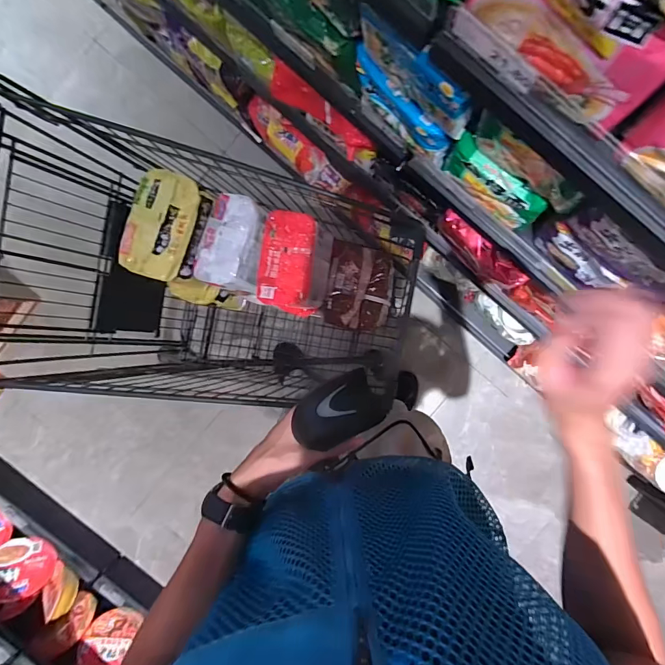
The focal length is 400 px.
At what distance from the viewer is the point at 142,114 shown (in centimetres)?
153.9

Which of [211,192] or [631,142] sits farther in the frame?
[211,192]

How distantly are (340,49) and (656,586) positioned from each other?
1.94 m

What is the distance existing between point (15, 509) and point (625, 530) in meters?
1.78

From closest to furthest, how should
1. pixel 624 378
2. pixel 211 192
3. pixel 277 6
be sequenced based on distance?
1. pixel 624 378
2. pixel 277 6
3. pixel 211 192

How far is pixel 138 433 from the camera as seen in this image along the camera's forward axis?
1.58 m

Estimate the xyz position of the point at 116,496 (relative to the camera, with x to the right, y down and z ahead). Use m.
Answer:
(-0.780, 0.610, 1.546)

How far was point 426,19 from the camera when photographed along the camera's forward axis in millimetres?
390

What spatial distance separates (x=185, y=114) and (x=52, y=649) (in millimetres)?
1815

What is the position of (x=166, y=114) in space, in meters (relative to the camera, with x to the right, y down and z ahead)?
(-0.589, -0.796, 1.551)

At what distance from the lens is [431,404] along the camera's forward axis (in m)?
1.42

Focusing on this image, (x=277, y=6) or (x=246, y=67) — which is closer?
(x=277, y=6)

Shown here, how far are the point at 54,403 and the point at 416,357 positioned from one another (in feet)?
4.33

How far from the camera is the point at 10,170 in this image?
0.69m

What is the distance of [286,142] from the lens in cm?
118.3

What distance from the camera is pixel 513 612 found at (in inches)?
10.02

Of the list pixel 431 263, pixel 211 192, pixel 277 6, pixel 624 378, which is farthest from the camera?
pixel 431 263

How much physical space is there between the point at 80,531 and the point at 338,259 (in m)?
1.38

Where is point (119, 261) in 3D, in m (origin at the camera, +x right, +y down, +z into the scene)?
(-0.406, -0.137, 0.829)

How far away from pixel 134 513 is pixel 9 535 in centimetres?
34.8

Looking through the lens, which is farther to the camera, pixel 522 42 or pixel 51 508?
pixel 51 508

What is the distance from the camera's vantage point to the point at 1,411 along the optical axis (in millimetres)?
1543

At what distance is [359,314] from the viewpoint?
0.85 m
